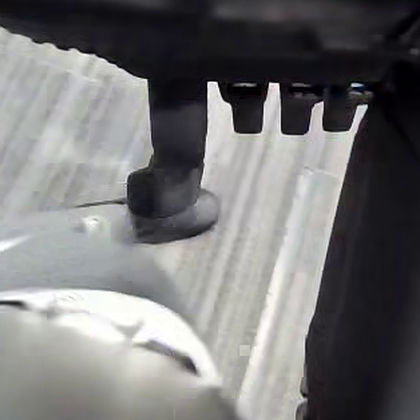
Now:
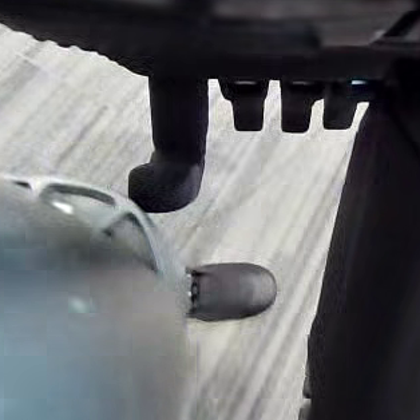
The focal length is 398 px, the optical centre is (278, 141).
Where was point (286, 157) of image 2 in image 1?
hidden
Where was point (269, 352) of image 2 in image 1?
[229, 246]
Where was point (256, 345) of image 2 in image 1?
[215, 243]
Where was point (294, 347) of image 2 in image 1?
[252, 236]
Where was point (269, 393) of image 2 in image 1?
[235, 280]
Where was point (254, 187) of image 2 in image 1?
hidden
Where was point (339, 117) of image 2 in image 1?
on the gripper
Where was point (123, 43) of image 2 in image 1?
on the gripper
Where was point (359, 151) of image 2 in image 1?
on the gripper
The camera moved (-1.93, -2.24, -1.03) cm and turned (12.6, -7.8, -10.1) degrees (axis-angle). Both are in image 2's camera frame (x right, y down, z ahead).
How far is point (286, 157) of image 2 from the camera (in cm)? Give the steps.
In image 1: hidden, so can't triangulate
Depth by eye ≈ 63.6 cm
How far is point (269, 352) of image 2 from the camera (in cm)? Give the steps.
In image 1: (229, 246)
Lens distortion: small
Without the rotation = (229, 246) rotated by (-12.6, 7.8, 10.1) degrees = (254, 338)
Disparity in x = 254 - 269 = -15 px
Pixels from centre = 254 - 278 = -24 px
Depth = (focal length × move right - pixels from centre × move ahead) / disparity = (398 × (-1.93) - (-24) × (-1.03)) / (-15) = (-768.14 - 24.72) / (-15) = -792.86 / (-15) = 52.9 cm
